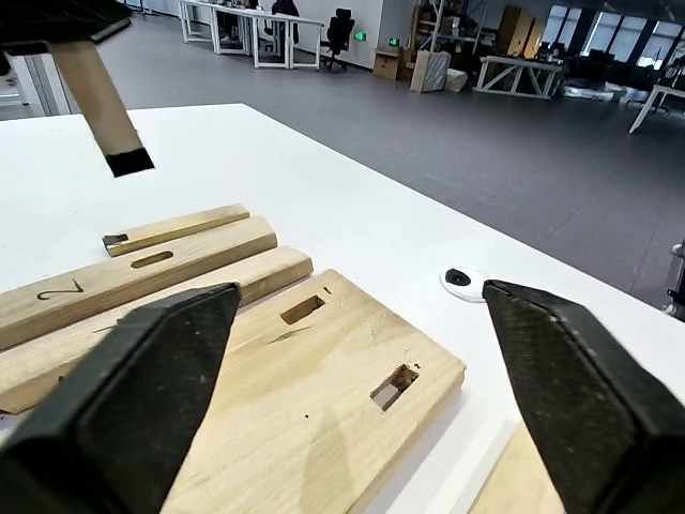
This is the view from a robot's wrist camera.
Am I right that the spot at pixel <289, 228> is closer to the camera than the spot at pixel <541, 403>, or not? no
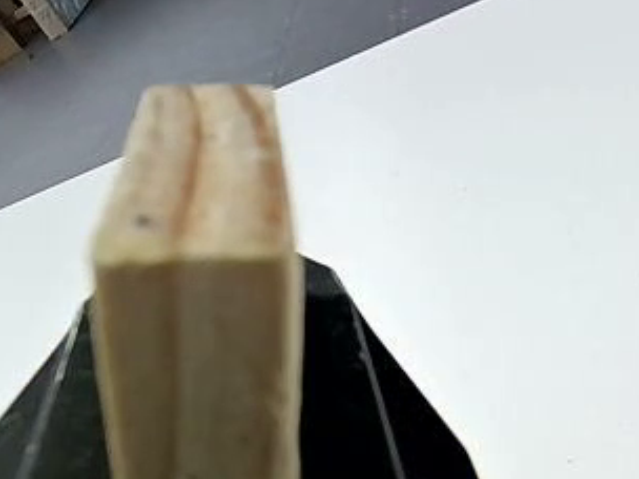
Am I right that the spot at pixel <57, 209> is closer to the camera than the spot at pixel <274, 209>, or not? no
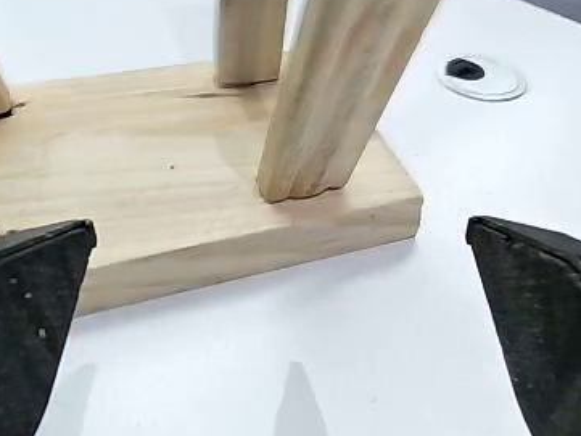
Am I right that the spot at pixel <126, 375> is closer to the camera than the spot at pixel <65, 171>, or not? yes
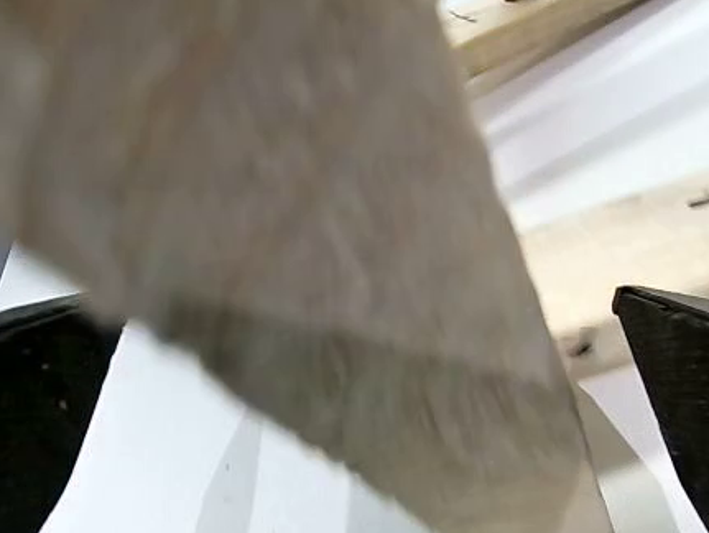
Am I right that the spot at pixel <5, 56> is closer to the camera than the spot at pixel <678, 331>, or not? yes
